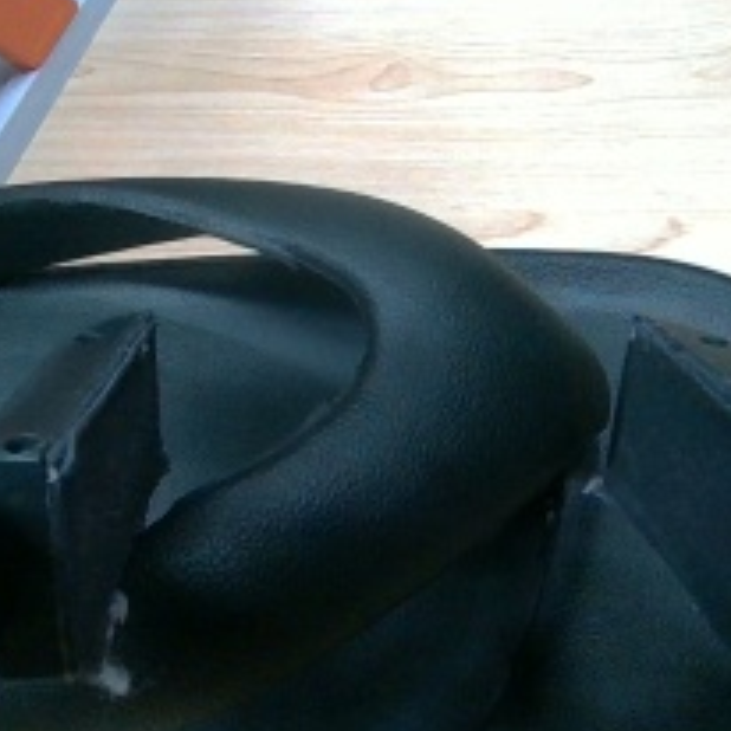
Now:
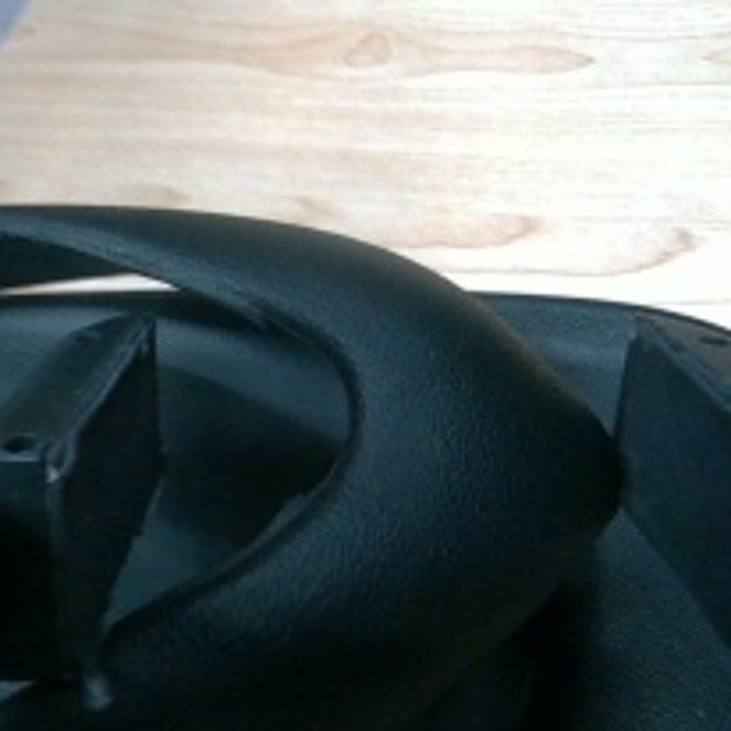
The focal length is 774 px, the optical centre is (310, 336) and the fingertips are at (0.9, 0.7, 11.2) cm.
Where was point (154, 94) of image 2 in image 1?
[201, 119]
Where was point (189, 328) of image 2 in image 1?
[220, 299]
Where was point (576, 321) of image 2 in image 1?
[583, 271]
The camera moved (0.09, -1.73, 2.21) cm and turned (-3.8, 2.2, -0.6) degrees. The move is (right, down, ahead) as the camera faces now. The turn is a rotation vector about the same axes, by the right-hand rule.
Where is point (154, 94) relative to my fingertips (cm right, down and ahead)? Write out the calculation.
Match in image 1: (201, 119)
Lens distortion: small
With the camera's turn undone = (201, 119) rotated by (3.8, -2.2, 0.6) degrees = (170, 60)
Disparity in y = 60 − 94 = -34 px
Pixels from centre = 60 − 336 = -276 px
Depth = (focal length × move down − pixels from centre × move ahead) / disparity = (774 × (-1.73) − (-276) × 2.21) / (-34) = (-1339.02 − (-609.96)) / (-34) = -729.06 / (-34) = 21.4 cm
Right of the camera = (x − centre x) × depth / focal length = (154 − 310) × 21.4 / 774 = -4.3 cm
Down from the camera = (y − centre y) × depth / focal length = (94 − 336) × 21.4 / 774 = -6.7 cm
From the fingertips = (right, down, depth) − fingertips = (-4.3, -6.7, 21.4) − (0.9, 0.7, 11.2) = (-5.2, -7.4, 10.2) cm
Between the fingers? no
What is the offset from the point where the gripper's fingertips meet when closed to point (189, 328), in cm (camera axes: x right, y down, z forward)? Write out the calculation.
Match in image 1: (220, 299)
Lens distortion: small
With the camera's turn undone = (220, 299) rotated by (3.8, -2.2, 0.6) degrees = (190, 246)
Disparity in y = 246 − 328 = -82 px
Pixels from centre = 246 − 336 = -90 px
Depth = (focal length × move down − pixels from centre × move ahead) / disparity = (774 × (-1.73) − (-90) × 2.21) / (-82) = (-1339.02 − (-198.9)) / (-82) = -1140.12 / (-82) = 13.9 cm
Right of the camera = (x − centre x) × depth / focal length = (189 − 310) × 13.9 / 774 = -2.2 cm
Down from the camera = (y − centre y) × depth / focal length = (328 − 336) × 13.9 / 774 = -0.1 cm
From the fingertips = (right, down, depth) − fingertips = (-2.2, -0.1, 13.9) − (0.9, 0.7, 11.2) = (-3.1, -0.8, 2.7) cm
Between the fingers? no
